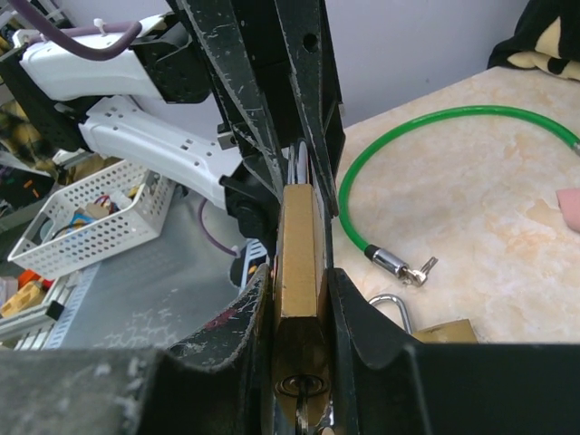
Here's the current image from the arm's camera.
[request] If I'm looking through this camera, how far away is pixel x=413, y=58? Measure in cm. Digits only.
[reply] 67
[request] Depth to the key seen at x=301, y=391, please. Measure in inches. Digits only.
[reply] 4
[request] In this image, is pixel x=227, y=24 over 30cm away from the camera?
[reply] No
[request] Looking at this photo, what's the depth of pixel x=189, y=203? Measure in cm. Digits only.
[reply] 78
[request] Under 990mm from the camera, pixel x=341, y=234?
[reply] Yes
